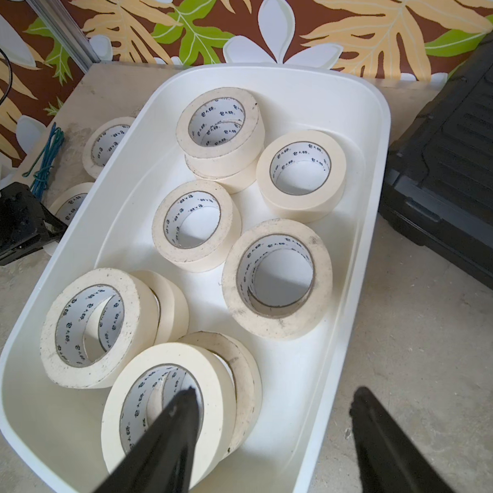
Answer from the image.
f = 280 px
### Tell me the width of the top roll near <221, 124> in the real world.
11.2 cm.

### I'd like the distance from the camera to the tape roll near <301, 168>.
40.5 cm.

